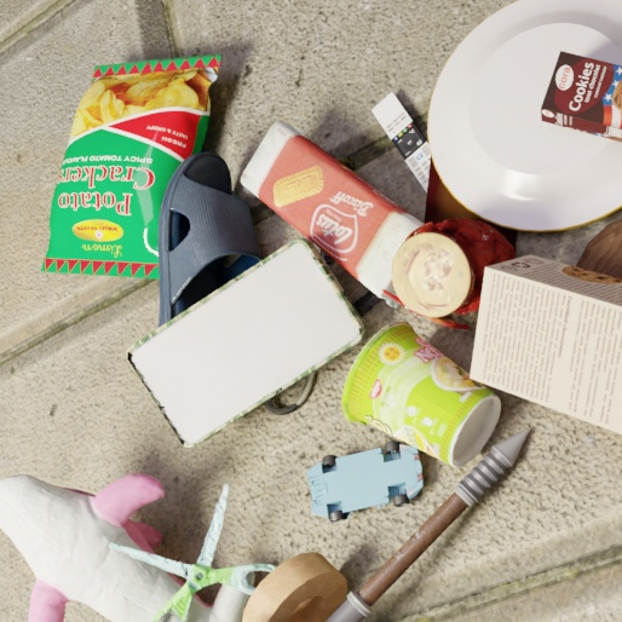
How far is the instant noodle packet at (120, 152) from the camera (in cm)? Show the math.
Edges: (158, 60), (99, 275)
Real span ≈ 24.6 cm
Apparent span = √((158 - 99)² + (275 - 60)²) = 223 px
Focal length ≈ 1110 px
Depth = focal length × real span / apparent span = 1110 × 24.6 / 223 = 122.4 cm
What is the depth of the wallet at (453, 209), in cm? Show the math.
Edges: (428, 175), (514, 247)
Real span ≈ 10.1 cm
Apparent span = √((514 - 428)² + (247 - 175)²) = 112 px
Depth = focal length × real span / apparent span = 1110 × 10.1 / 112 = 100.1 cm
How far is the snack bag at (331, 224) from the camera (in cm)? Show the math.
Edges: (239, 183), (397, 299)
Real span ≈ 18.6 cm
Apparent span = √((397 - 239)² + (299 - 183)²) = 196 px
Depth = focal length × real span / apparent span = 1110 × 18.6 / 196 = 105.3 cm
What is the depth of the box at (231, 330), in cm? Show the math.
Edges: (152, 399), (337, 282)
Real span ≈ 20.4 cm
Apparent span = √((337 - 152)² + (399 - 282)²) = 219 px
Depth = focal length × real span / apparent span = 1110 × 20.4 / 219 = 103.4 cm
